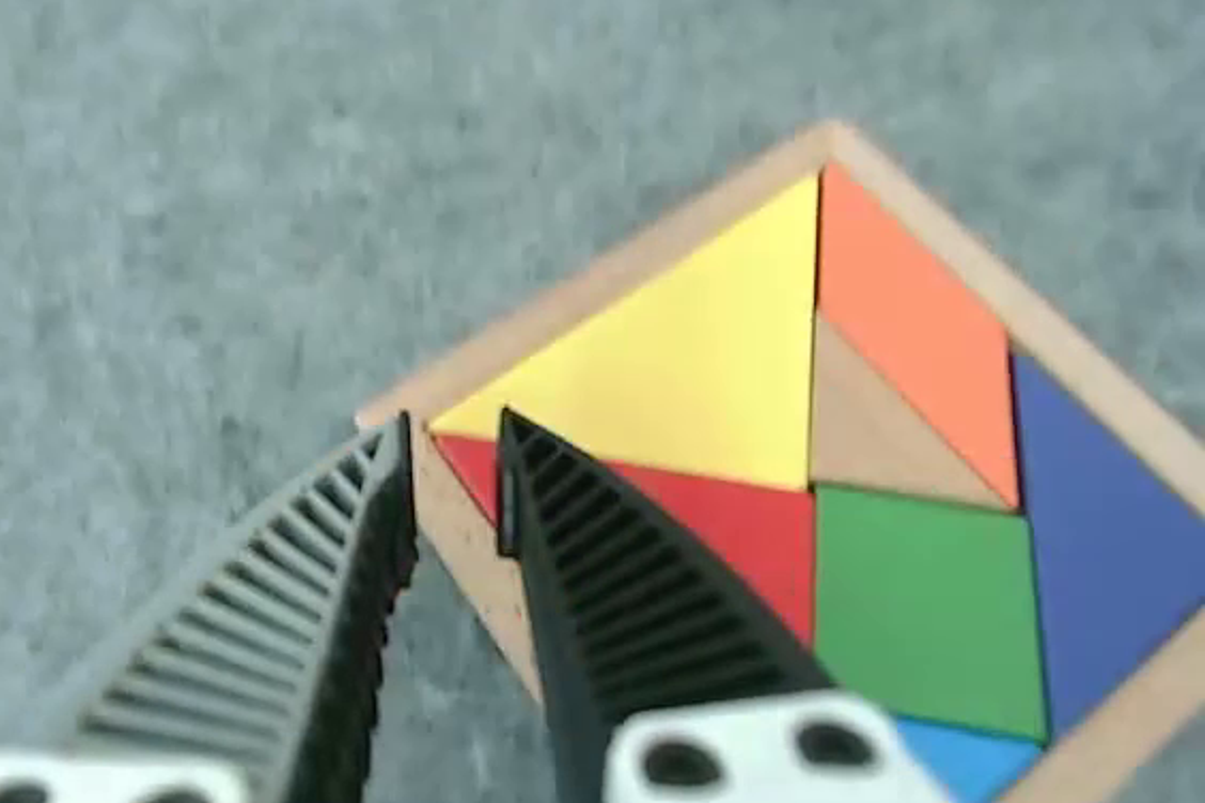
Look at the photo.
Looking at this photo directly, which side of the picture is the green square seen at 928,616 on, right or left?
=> right
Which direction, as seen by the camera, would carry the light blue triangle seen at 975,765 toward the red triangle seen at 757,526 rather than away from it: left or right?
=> left
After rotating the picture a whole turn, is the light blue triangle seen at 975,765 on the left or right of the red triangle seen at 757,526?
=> right
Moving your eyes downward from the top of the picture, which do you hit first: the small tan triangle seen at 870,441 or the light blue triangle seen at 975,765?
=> the small tan triangle
